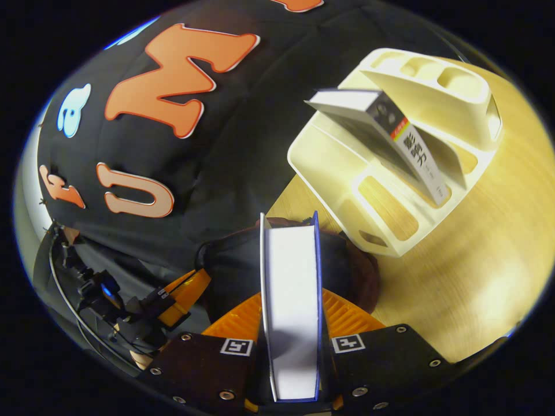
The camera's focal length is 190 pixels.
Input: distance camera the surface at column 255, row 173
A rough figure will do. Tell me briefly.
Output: Estimated at 60 cm.
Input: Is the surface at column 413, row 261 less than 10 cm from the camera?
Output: No.
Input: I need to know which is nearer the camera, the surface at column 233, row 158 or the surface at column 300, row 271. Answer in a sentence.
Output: The closer one is the surface at column 300, row 271.
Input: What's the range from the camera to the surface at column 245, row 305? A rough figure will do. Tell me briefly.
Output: 11 cm, roughly.
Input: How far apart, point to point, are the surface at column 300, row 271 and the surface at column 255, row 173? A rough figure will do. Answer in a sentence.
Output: It comes to 53 cm.
